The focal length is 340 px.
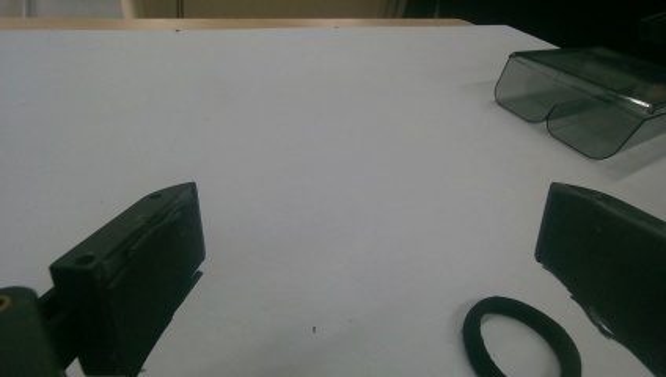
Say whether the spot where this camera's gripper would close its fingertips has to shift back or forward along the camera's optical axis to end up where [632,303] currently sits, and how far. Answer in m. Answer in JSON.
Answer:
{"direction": "back", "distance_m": 0.048}

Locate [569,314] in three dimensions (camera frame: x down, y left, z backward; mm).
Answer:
(59, -111, -157)

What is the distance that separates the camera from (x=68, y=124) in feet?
0.665

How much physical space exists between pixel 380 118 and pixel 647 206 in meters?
0.200

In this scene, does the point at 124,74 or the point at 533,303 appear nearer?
the point at 533,303

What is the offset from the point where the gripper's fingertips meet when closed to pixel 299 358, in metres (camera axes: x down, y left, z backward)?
(0.055, 0.022, -0.010)

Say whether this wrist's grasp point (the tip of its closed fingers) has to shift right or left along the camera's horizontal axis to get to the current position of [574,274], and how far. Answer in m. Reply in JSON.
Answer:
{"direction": "right", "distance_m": 0.044}

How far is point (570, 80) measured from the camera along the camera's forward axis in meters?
0.284

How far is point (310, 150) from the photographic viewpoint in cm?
22.5

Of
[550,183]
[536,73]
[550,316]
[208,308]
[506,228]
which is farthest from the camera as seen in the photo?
[536,73]

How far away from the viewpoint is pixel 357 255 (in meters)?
0.164

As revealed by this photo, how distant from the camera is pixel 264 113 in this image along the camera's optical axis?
0.251 meters

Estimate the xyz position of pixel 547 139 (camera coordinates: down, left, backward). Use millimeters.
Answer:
(-43, -190, -297)

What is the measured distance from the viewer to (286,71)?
0.318m

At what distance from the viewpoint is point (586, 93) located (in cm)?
27.6

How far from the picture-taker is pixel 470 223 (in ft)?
0.641

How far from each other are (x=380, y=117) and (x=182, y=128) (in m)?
0.149

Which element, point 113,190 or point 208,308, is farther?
point 113,190

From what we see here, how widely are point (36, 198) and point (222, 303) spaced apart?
0.346 ft

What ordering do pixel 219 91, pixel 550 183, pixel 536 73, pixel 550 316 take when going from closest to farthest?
pixel 550 316 → pixel 550 183 → pixel 219 91 → pixel 536 73

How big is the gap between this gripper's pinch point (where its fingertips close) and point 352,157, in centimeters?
11.7

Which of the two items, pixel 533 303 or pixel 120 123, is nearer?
pixel 533 303

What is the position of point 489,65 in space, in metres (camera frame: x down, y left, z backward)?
(-0.161, -0.207, -0.443)

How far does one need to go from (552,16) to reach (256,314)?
4.075ft

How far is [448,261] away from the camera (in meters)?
0.171

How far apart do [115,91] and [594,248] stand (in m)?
0.281

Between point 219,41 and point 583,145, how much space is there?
355 mm
